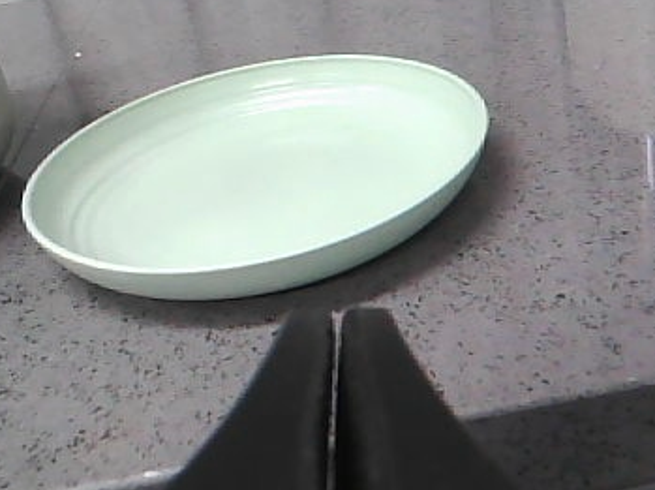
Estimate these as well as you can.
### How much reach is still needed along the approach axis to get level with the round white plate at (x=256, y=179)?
0.288 m

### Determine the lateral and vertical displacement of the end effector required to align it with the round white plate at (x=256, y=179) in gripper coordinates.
0.033 m to the left; 0.093 m down

